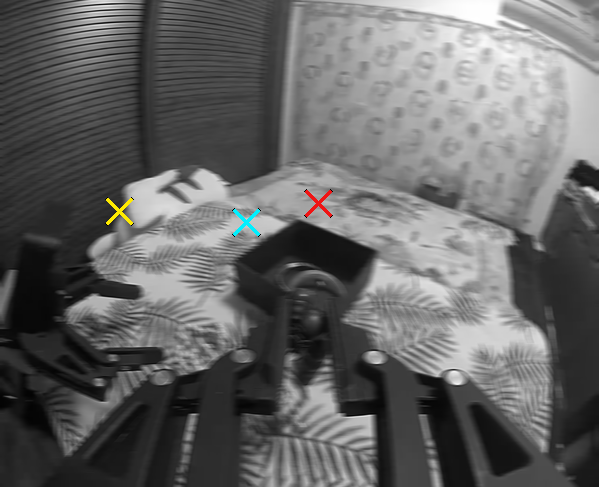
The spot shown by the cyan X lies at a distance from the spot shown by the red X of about 76 cm.
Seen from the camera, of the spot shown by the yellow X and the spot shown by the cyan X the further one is the spot shown by the yellow X.
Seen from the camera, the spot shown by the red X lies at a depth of 120 cm.
